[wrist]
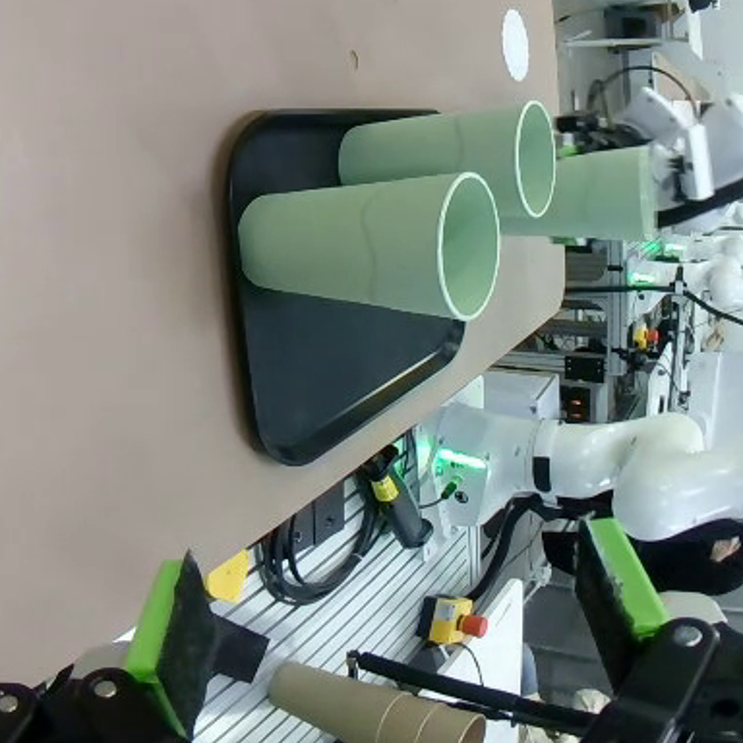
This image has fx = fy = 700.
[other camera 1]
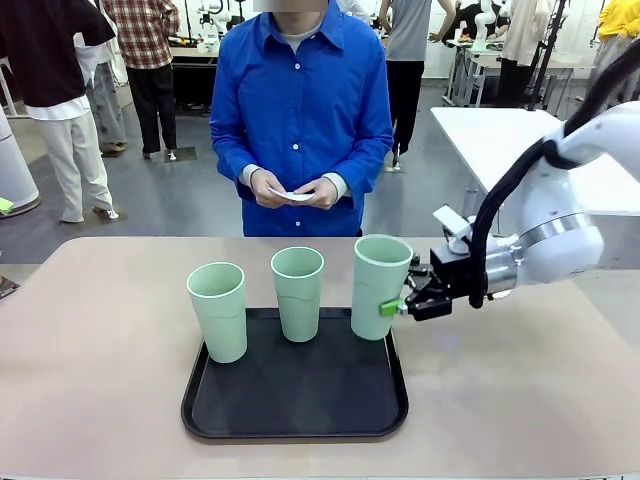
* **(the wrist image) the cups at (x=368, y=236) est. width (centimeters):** 7.2
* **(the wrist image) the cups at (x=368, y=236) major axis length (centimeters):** 17.1
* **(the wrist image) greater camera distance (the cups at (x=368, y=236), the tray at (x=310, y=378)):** tray
